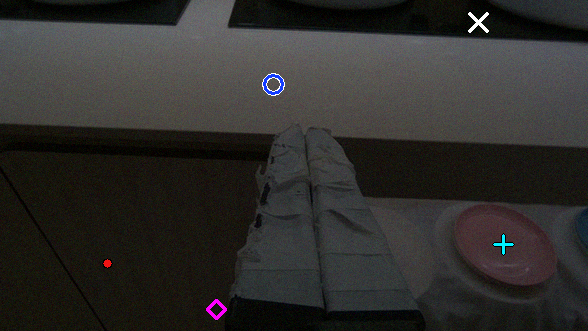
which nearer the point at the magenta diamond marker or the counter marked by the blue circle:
the counter marked by the blue circle
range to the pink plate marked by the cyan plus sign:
32 in
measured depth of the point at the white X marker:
25 in
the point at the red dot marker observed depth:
21 in
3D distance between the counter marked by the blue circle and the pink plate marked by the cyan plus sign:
25 in
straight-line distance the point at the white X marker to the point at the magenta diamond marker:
26 in
